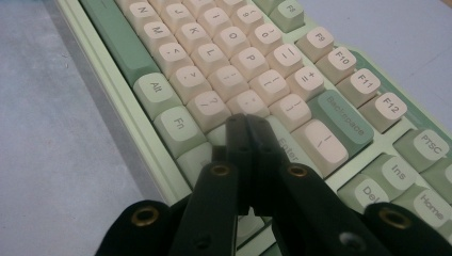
Along the camera axes (x right, y down, z forward), how far is the green space bar from the camera in each direction? Give signed values in inches.
Answer: (-1.9, -1.3, 4.8)
